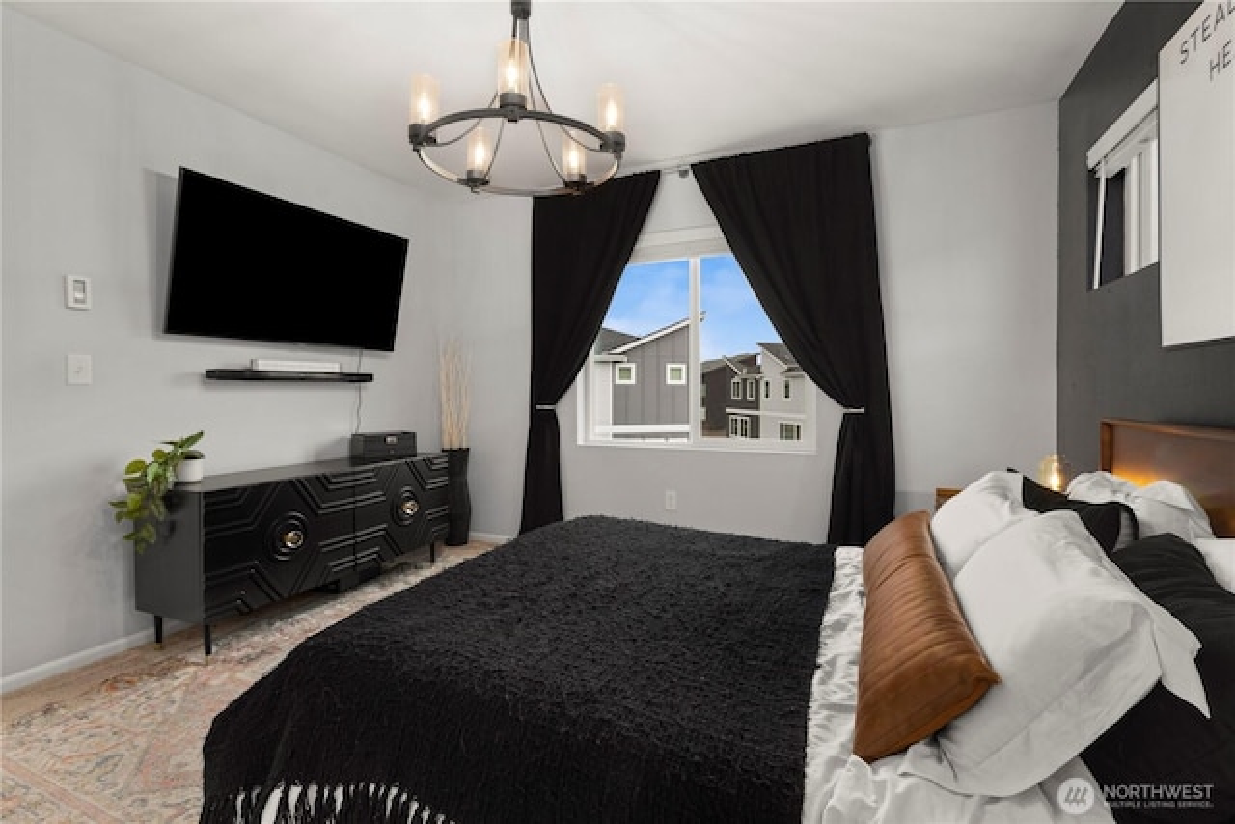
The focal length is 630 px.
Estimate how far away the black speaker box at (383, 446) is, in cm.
374.4
